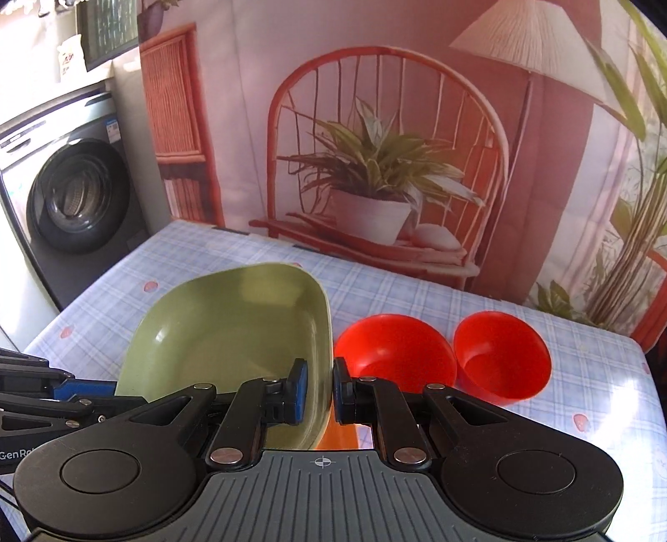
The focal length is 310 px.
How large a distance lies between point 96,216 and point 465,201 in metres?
1.41

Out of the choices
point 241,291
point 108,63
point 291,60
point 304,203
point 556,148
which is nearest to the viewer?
point 241,291

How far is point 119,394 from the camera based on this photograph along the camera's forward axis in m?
0.16

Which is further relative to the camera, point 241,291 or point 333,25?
point 333,25

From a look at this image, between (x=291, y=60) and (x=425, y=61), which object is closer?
(x=425, y=61)

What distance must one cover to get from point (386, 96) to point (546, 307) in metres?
0.49

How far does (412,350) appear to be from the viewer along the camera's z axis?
12.70 inches

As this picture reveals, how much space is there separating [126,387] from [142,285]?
0.35 meters

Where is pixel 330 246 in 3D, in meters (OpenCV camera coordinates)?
(0.023, -0.090, 0.623)

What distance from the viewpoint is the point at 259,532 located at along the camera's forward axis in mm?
37

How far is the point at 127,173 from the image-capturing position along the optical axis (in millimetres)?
1154

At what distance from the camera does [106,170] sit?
3.496 feet

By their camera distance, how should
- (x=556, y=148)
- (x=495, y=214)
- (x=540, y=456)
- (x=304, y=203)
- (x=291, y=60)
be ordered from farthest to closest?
1. (x=304, y=203)
2. (x=495, y=214)
3. (x=291, y=60)
4. (x=556, y=148)
5. (x=540, y=456)

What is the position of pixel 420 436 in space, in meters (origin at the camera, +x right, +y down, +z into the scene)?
(0.023, 0.033, 0.063)

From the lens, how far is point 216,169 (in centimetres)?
60.2

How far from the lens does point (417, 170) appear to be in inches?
17.90

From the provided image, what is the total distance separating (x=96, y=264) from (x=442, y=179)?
4.683 ft

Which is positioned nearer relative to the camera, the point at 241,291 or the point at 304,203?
the point at 241,291

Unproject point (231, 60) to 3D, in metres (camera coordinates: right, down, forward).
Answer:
(-0.156, -0.412, 0.430)

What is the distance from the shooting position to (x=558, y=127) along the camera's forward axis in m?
0.30

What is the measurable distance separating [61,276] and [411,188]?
1.38 m

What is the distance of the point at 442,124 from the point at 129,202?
4.499 feet

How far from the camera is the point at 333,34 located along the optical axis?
0.35 m
